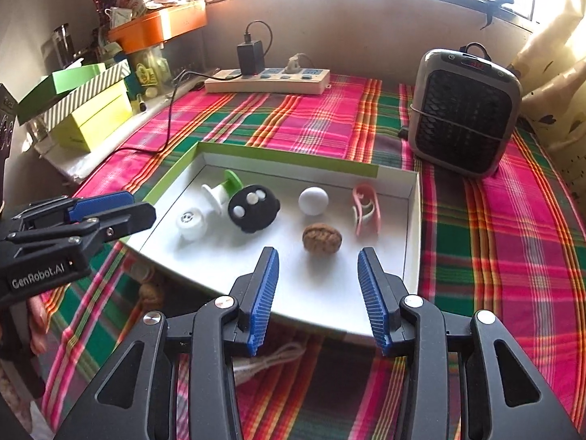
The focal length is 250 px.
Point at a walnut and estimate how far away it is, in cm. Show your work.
Pixel: (321, 238)
Edge pixels: (302, 238), (341, 238)
Size in the image = 341 − 302 = 39 px
Physical size ≈ 2.9 cm
Depth = focal length × physical size / size in the image = 250 × 2.9 / 39 = 18.6 cm
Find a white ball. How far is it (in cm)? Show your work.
Pixel: (314, 200)
Edge pixels: (298, 201), (328, 201)
Size in the image = 328 − 298 = 30 px
Physical size ≈ 2.6 cm
Depth = focal length × physical size / size in the image = 250 × 2.6 / 30 = 21.7 cm
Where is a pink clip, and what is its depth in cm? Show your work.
Pixel: (366, 207)
Edge pixels: (353, 210), (379, 208)
Size in the image = √((379 − 353)² + (210 − 208)²) = 26 px
Physical size ≈ 2.3 cm
Depth = focal length × physical size / size in the image = 250 × 2.3 / 26 = 22.1 cm
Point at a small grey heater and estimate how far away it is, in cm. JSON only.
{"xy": [465, 106], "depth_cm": 20.2}
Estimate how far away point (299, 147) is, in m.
0.296
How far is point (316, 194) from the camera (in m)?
0.209
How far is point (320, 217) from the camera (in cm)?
22.0
